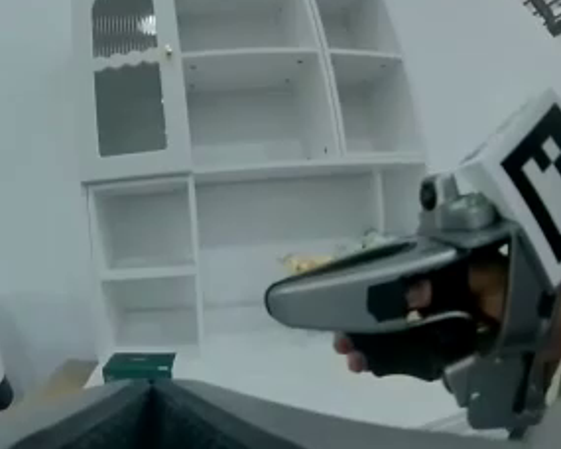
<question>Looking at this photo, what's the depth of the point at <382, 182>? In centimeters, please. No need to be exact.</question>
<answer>116 centimeters</answer>
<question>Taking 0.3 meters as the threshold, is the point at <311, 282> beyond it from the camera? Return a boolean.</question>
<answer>false</answer>
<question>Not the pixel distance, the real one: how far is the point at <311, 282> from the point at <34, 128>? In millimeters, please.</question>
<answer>1138 millimeters</answer>
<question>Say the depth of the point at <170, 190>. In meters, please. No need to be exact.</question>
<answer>0.90 meters</answer>
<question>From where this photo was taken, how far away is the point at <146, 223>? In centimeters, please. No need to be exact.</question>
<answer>91 centimeters</answer>
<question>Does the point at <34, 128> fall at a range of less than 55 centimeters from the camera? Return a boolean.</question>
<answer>false</answer>
